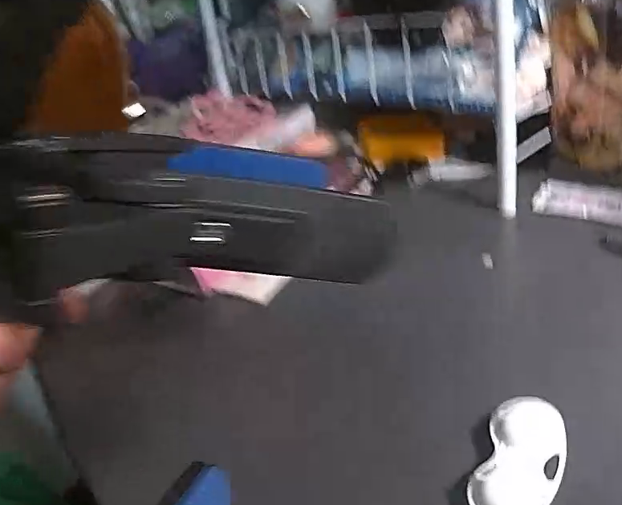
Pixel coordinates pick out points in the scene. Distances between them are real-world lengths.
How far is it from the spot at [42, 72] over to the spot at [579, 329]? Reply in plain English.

The spot at [42, 72] and the spot at [579, 329] are 270 millimeters apart.

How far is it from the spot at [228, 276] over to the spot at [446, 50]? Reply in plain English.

The spot at [228, 276] and the spot at [446, 50] are 228 millimeters apart.

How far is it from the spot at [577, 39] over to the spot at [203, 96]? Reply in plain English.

The spot at [577, 39] and the spot at [203, 96] are 346 millimeters apart.

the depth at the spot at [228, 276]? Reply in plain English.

The spot at [228, 276] sits 342 millimeters from the camera.

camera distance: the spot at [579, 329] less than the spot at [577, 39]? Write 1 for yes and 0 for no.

1

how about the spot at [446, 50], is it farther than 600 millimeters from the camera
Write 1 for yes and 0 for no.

0

